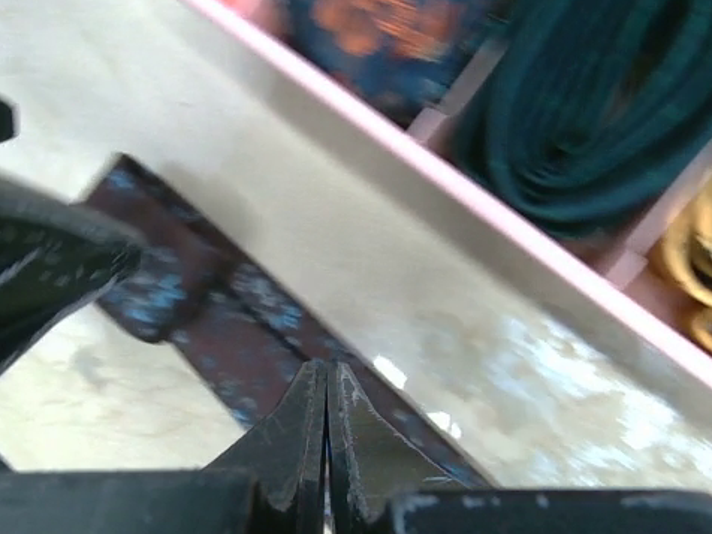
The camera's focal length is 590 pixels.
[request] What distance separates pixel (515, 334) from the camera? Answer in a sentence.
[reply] I'd say 22.1 cm.
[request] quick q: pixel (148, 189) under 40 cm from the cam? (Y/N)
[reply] Y
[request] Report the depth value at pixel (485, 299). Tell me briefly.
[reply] Looks like 22.4 cm.
